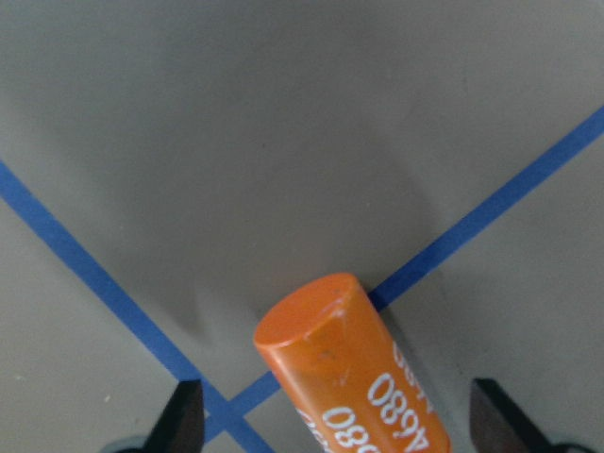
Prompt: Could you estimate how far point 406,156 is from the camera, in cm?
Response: 17.9 cm

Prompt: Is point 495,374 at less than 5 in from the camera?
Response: No

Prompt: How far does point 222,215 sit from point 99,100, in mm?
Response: 63 mm

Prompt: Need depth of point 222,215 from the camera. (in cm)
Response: 17.7 cm

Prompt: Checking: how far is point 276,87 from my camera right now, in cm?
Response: 17.0 cm

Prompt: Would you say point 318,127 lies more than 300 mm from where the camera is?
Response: No

